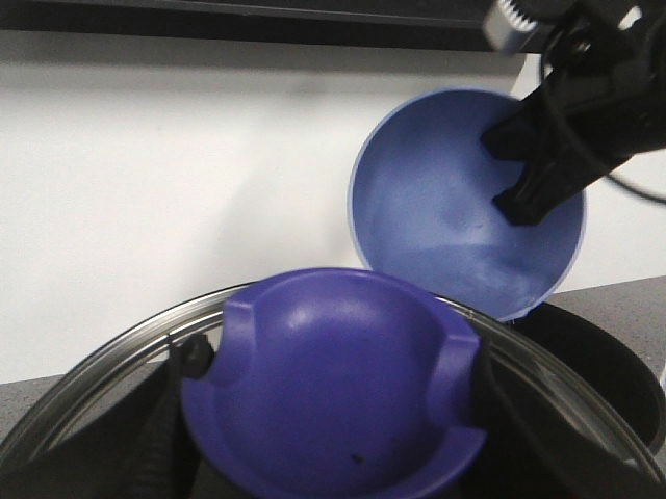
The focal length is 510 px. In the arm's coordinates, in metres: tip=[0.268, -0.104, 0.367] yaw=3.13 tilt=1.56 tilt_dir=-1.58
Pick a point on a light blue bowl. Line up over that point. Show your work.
Light blue bowl: pixel (429, 228)
Going straight down, the gripper lands at: (331, 374)
Offset right in the picture: about 0.068 m
Offset up in the picture: about 0.219 m
Picture right, in the arm's axes = (cos(yaw), sin(yaw)) = (cos(3.13), sin(3.13)) = (-1.000, 0.012)
Picture up, in the arm's axes = (-sin(yaw), cos(yaw)) = (-0.012, -1.000)
Move = offset right * picture right + offset up * picture up = 0.068 * (-1.000, 0.012) + 0.219 * (-0.012, -1.000) = (-0.071, -0.218) m
New position = tip + move = (0.268, -0.104) + (-0.071, -0.218) = (0.197, -0.322) m
Distance to move = sqrt((-0.071)^2 + (-0.218)^2) = 0.229 m
Lined up before moving (within 0.02 m)? 0.229 >= 0.02, so no
